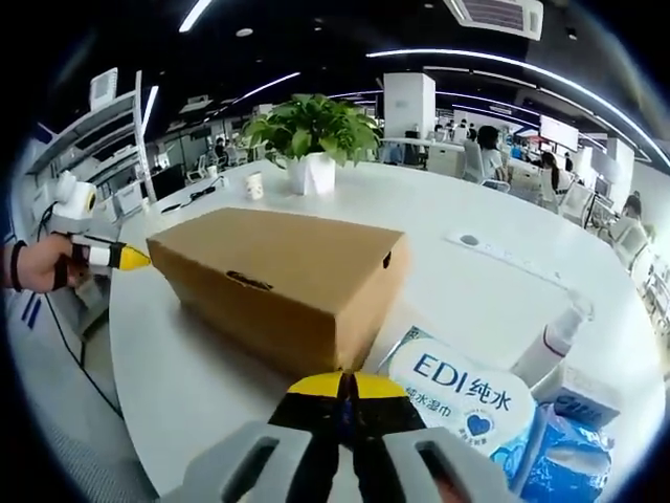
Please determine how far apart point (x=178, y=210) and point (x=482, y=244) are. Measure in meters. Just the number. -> 1.032
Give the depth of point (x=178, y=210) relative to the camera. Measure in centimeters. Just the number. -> 69.3
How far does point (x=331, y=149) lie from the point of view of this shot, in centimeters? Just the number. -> 48.3
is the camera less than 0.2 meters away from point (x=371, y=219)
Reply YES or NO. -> NO.
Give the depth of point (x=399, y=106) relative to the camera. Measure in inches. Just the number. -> 167.6
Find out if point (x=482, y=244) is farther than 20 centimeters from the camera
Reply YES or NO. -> YES.
